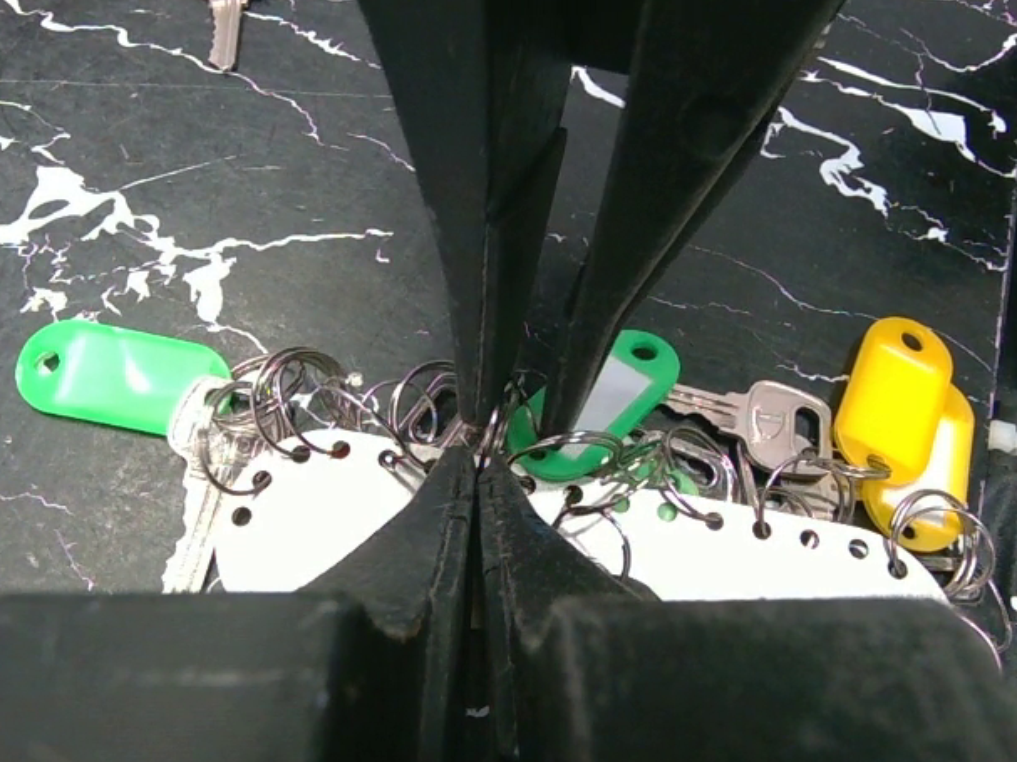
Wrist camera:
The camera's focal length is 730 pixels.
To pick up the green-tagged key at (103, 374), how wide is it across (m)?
Edge to edge, the green-tagged key at (103, 374) spans 0.022 meters.
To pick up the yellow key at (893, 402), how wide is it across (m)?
Edge to edge, the yellow key at (893, 402) spans 0.022 meters.
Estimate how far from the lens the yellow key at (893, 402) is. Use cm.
The distance from the camera to the yellow key at (893, 402) is 16.7 centimeters.
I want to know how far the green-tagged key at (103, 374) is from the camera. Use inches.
In camera coordinates, the green-tagged key at (103, 374) has a depth of 6.2 inches.
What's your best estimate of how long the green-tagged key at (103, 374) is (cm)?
The true length of the green-tagged key at (103, 374), not its pixel size, is 4.0 centimeters.
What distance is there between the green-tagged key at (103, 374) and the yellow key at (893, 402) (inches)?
Taking depth into account, the green-tagged key at (103, 374) and the yellow key at (893, 402) are 7.0 inches apart.
